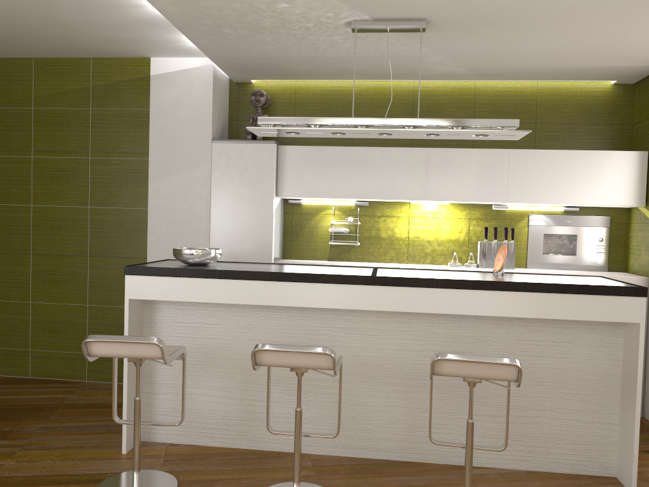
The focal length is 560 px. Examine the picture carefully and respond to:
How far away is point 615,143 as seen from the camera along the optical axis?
4736mm

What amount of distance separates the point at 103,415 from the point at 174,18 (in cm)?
276

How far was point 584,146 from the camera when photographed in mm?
4762

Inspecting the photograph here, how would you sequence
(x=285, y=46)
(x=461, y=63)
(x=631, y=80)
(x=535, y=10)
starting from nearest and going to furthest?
1. (x=535, y=10)
2. (x=285, y=46)
3. (x=461, y=63)
4. (x=631, y=80)

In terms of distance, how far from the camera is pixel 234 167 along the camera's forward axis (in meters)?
4.63

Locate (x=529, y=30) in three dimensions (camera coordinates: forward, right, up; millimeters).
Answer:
(3519, 1284, 1331)

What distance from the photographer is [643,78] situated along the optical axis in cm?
456

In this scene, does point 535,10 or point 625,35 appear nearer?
point 535,10

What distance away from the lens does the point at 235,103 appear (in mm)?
5085

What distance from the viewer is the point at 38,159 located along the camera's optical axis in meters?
4.81

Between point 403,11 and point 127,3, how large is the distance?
171cm

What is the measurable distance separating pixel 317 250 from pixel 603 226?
2.45m

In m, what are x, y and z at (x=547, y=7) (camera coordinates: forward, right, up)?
(3.15, 1.25, 1.32)

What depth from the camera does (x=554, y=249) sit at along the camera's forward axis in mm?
4809

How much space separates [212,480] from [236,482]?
134 mm

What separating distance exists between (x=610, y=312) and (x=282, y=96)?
3.24 meters

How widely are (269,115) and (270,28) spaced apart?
1453mm

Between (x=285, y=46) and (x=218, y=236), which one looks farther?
(x=218, y=236)

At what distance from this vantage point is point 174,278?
3.32 meters

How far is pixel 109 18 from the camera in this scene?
12.4ft

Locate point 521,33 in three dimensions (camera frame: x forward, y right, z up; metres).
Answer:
(3.57, 1.25, 1.33)

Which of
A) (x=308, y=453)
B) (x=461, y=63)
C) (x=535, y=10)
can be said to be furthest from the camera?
(x=461, y=63)

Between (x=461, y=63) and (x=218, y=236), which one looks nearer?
(x=461, y=63)
